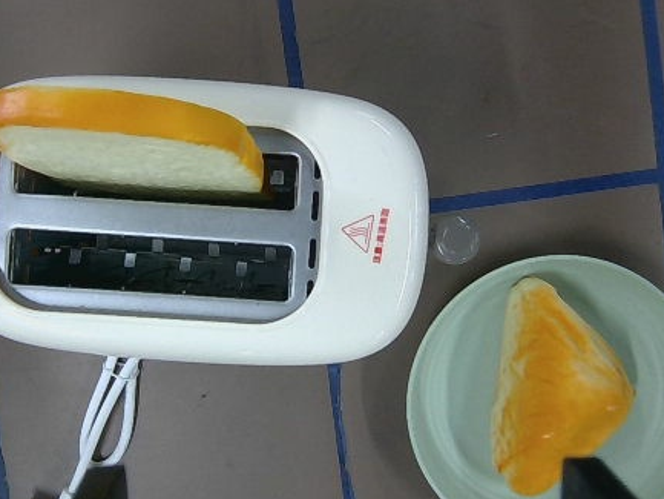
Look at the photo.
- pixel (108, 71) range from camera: 18 inches.
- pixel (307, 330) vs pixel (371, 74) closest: Pixel (307, 330).
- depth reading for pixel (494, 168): 19 inches.
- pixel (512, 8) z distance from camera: 19 inches.
